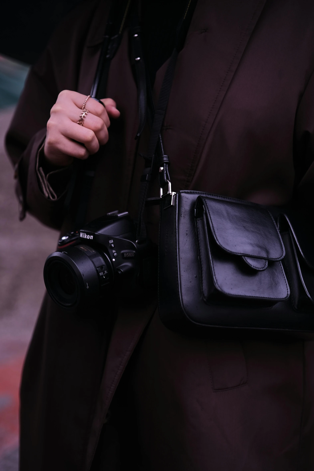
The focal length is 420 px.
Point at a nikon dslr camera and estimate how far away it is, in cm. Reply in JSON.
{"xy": [101, 264], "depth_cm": 52.5}
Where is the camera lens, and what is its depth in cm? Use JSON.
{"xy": [77, 275], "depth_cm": 50.2}
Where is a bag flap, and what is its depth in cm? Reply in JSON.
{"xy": [243, 228], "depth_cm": 51.1}
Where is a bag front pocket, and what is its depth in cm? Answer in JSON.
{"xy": [239, 252], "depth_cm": 48.6}
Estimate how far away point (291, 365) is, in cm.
56.0
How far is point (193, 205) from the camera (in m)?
0.51
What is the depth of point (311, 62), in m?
0.55
